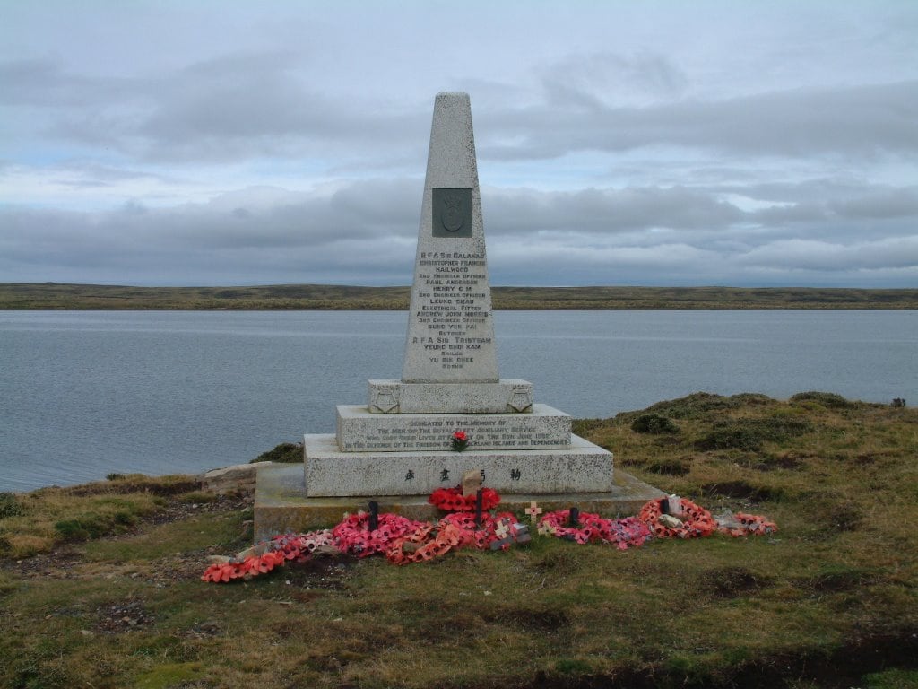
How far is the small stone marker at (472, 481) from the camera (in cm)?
905.5
